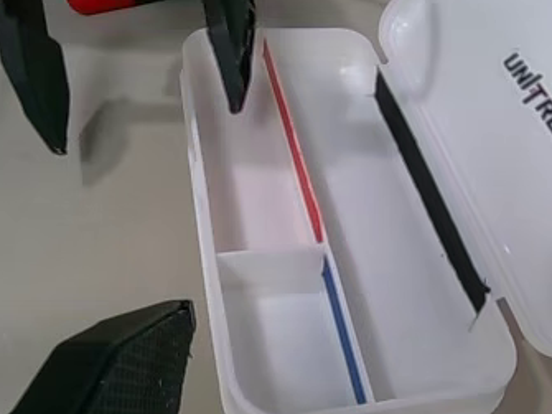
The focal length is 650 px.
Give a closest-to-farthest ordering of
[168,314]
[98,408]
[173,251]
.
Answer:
[98,408]
[168,314]
[173,251]

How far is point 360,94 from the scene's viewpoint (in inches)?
12.66

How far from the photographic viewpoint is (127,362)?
7.6cm

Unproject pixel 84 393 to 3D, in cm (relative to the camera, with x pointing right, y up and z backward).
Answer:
(-1.9, -1.9, -6.8)

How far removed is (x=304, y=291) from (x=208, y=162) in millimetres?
84

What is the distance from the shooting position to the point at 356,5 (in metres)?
0.384

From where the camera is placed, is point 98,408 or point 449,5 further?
point 449,5

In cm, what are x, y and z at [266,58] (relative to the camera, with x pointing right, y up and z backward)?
(-0.4, 6.9, -31.6)

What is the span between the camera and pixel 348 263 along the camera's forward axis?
0.807 ft

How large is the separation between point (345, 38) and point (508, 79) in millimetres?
114

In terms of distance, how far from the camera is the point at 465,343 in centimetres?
21.5

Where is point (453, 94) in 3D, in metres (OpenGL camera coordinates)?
(0.070, 0.044, -0.254)

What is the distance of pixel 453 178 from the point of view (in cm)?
24.1

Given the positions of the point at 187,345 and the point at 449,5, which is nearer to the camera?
the point at 187,345

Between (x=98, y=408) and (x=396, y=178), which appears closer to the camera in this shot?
(x=98, y=408)

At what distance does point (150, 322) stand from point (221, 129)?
0.733 ft

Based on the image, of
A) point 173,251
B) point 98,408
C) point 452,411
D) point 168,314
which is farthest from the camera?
point 173,251

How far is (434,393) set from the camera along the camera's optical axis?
185 mm

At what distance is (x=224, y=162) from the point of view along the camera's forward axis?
0.292 m

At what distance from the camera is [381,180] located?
0.278 meters

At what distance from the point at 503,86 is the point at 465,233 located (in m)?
0.055

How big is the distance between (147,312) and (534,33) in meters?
0.187

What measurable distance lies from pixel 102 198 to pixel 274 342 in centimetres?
10.4
